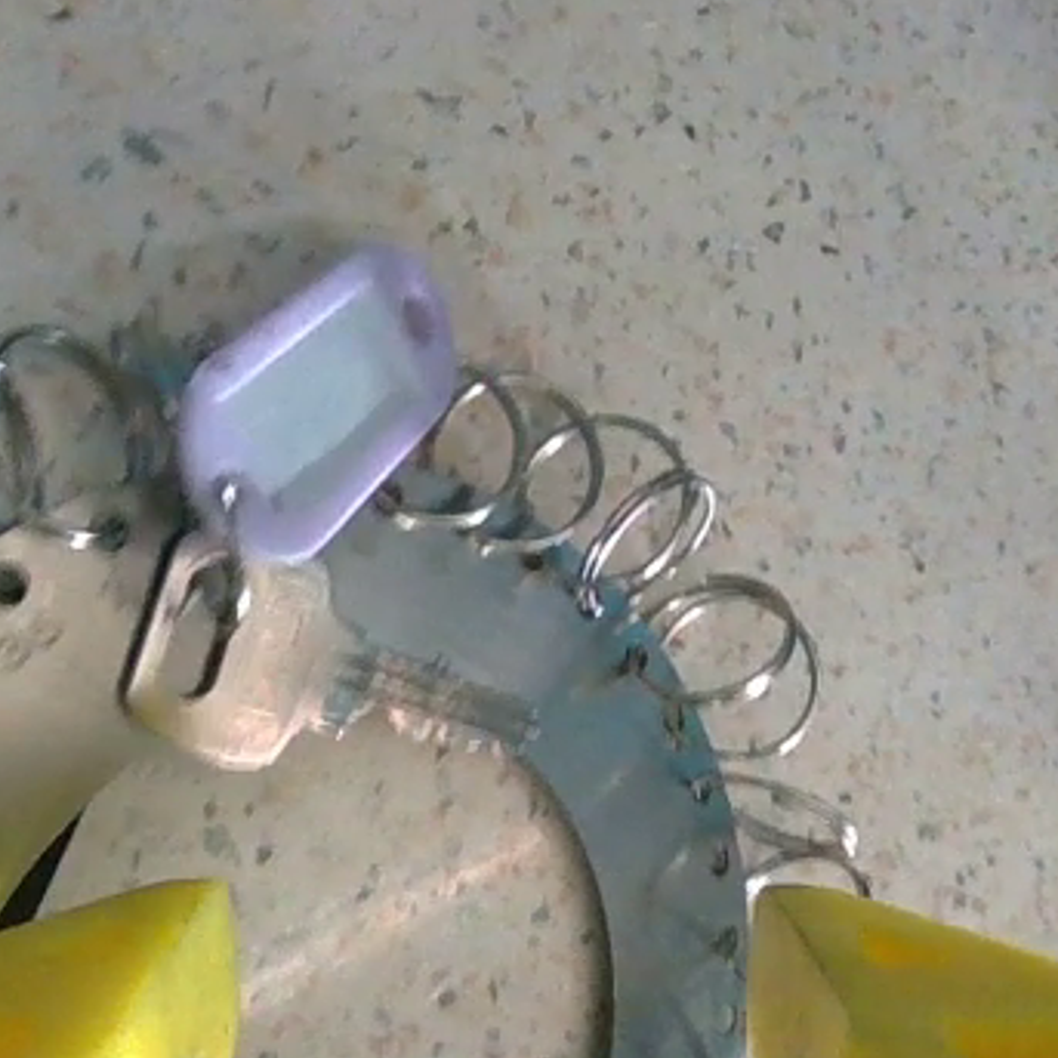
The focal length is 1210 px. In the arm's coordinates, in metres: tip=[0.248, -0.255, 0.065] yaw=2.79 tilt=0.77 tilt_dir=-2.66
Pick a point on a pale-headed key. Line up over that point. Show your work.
Pale-headed key: at (272, 667)
Where the gripper would land: (241, 826)
Offset right in the picture ≈ 0.000 m
Offset up in the picture ≈ 0.019 m
Picture right, in the arm's axes = (cos(yaw), sin(yaw)) = (cos(2.79), sin(2.79)) = (-0.939, 0.344)
Picture up, in the arm's axes = (-sin(yaw), cos(yaw)) = (-0.344, -0.939)
Move = offset right * picture right + offset up * picture up = 0.000 * (-0.939, 0.344) + 0.019 * (-0.344, -0.939) = (-0.007, -0.018) m
New position = tip + move = (0.248, -0.255) + (-0.007, -0.018) = (0.241, -0.273) m
Distance to move = sqrt((-0.007)^2 + (-0.018)^2) = 0.019 m
Lined up already (within 0.02 m)? 0.019 < 0.02, so yes
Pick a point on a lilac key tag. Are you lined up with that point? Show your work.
Lilac key tag: at (306, 411)
Where the gripper would land: (241, 826)
Offset right in the picture ≈ -0.002 m
Offset up in the picture ≈ 0.046 m
Picture right, in the arm's axes = (cos(yaw), sin(yaw)) = (cos(2.79), sin(2.79)) = (-0.939, 0.344)
Picture up, in the arm's axes = (-sin(yaw), cos(yaw)) = (-0.344, -0.939)
Move = offset right * picture right + offset up * picture up = -0.002 * (-0.939, 0.344) + 0.046 * (-0.344, -0.939) = (-0.014, -0.044) m
New position = tip + move = (0.248, -0.255) + (-0.014, -0.044) = (0.234, -0.299) m
Distance to move = sqrt((-0.014)^2 + (-0.044)^2) = 0.046 m
Lined up (within 0.02 m)? 0.046 >= 0.02, so no
